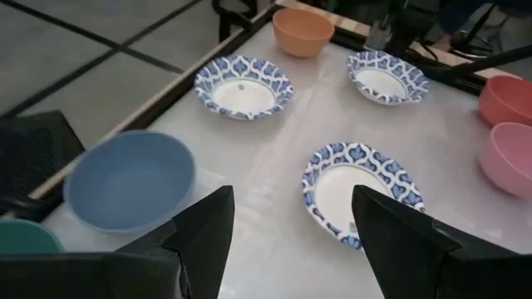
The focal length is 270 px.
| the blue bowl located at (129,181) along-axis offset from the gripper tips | 26 cm |
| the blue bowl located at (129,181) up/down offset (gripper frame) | 12 cm down |
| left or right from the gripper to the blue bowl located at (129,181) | Left |
